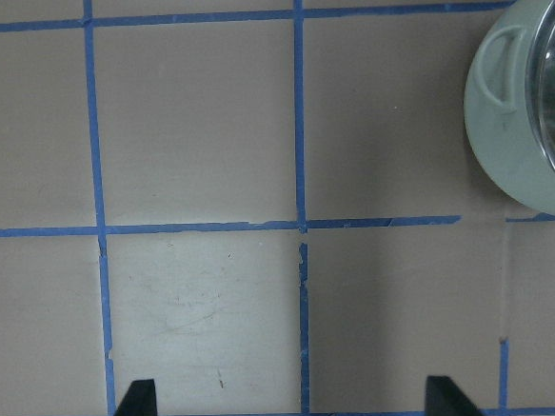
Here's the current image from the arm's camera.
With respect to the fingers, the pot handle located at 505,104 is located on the right.
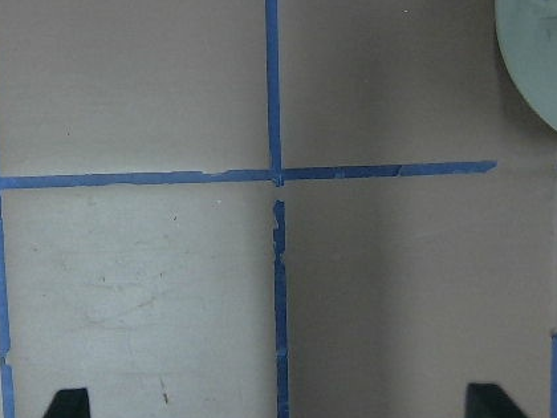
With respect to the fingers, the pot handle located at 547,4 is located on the right.
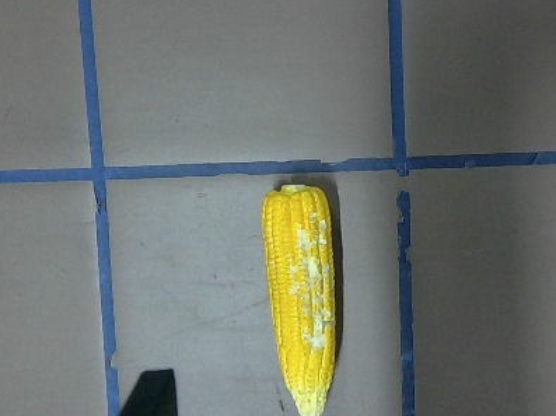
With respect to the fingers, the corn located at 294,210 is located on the left.
